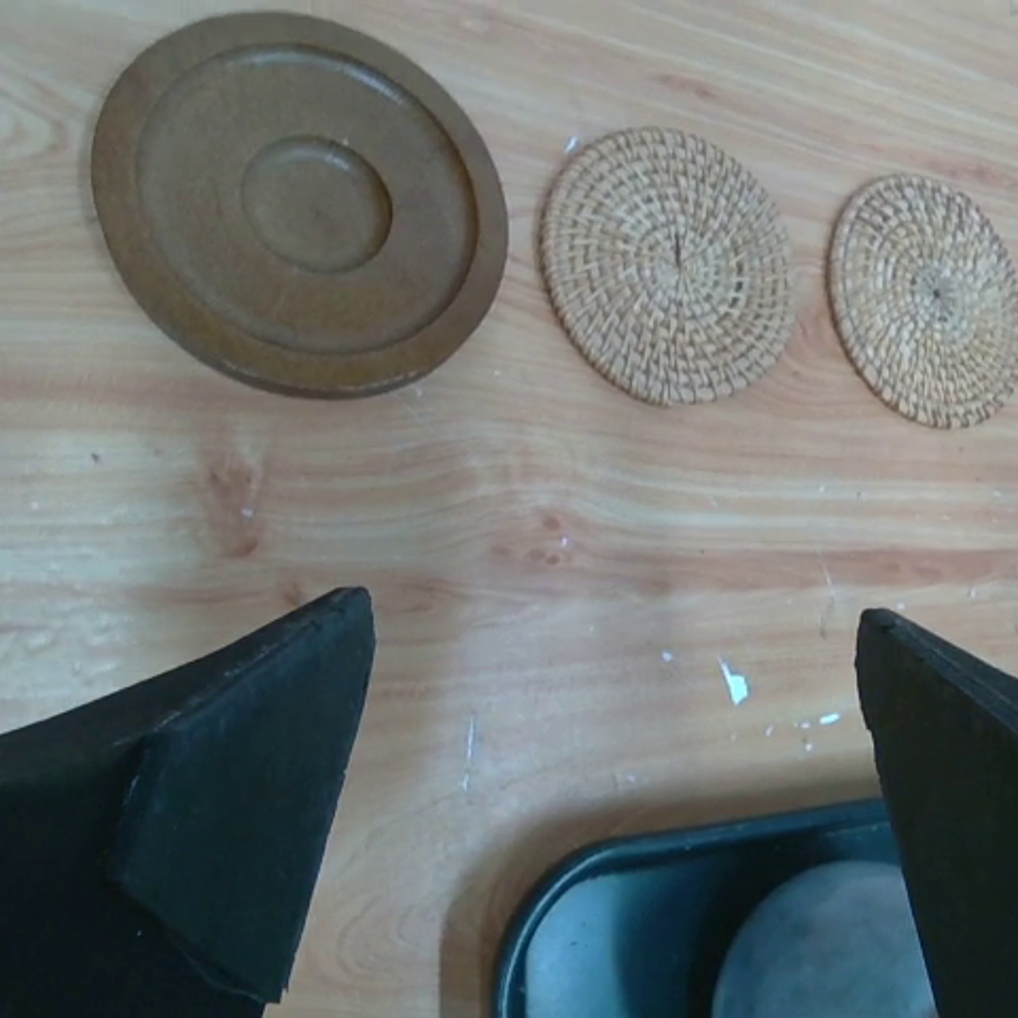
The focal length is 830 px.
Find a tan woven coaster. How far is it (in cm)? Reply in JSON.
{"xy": [667, 249], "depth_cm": 28.3}
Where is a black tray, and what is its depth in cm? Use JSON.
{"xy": [624, 934], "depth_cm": 25.1}
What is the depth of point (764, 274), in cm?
29.9
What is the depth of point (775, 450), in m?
0.30
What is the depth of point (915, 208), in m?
0.34
